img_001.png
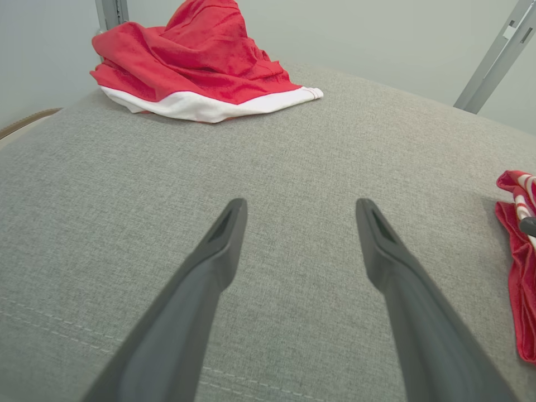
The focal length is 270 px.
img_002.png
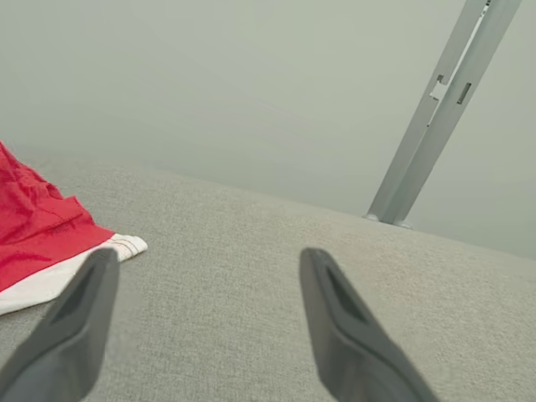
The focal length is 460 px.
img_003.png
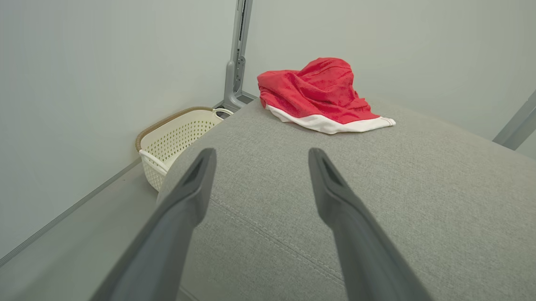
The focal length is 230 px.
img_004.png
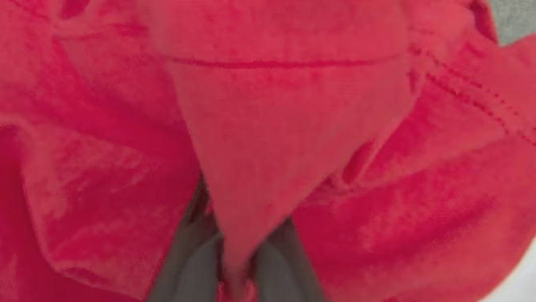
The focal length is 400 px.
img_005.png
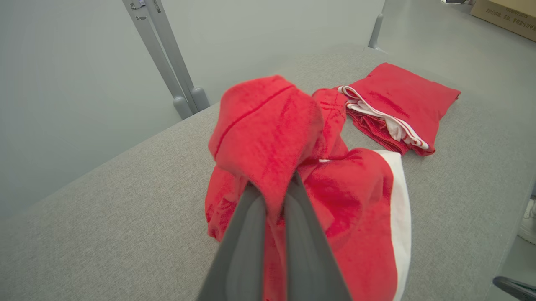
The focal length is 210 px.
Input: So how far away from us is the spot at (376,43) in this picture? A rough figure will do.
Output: 119 centimetres
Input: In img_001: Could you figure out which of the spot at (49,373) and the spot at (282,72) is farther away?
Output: The spot at (282,72)
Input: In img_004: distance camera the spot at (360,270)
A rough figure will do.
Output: 12 centimetres
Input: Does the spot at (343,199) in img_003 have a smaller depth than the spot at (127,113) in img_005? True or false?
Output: True
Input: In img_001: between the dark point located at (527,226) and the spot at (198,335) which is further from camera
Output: The dark point located at (527,226)
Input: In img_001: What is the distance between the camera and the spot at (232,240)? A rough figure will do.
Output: 9 centimetres
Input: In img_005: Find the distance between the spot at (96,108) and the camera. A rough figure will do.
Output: 51 centimetres
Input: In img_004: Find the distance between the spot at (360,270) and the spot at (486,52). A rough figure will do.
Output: 7 centimetres
